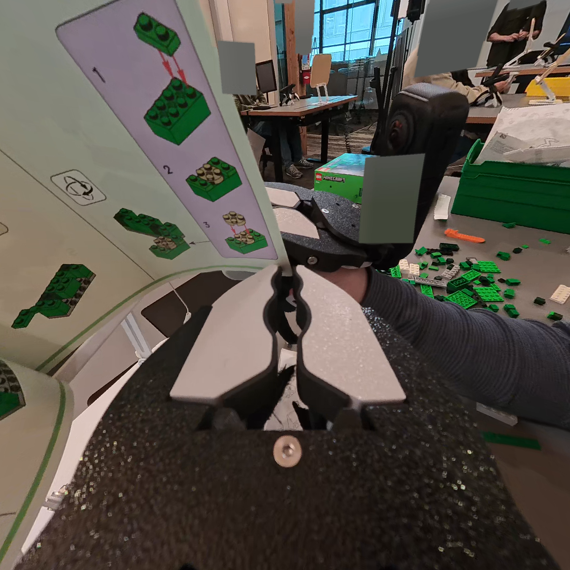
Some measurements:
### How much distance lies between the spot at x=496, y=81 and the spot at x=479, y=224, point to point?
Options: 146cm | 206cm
206cm

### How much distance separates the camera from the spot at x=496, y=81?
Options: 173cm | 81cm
173cm

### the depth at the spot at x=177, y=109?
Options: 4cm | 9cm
9cm

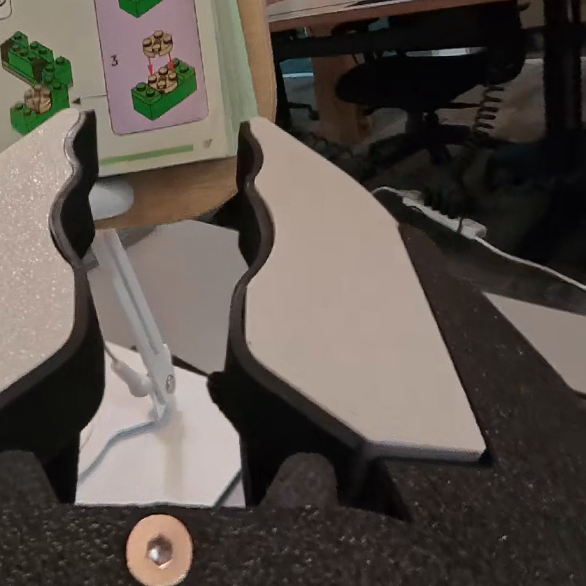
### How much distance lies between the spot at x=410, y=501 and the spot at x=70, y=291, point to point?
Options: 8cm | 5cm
5cm

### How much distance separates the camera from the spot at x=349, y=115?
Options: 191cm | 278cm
278cm

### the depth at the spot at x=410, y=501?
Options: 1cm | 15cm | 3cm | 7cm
7cm

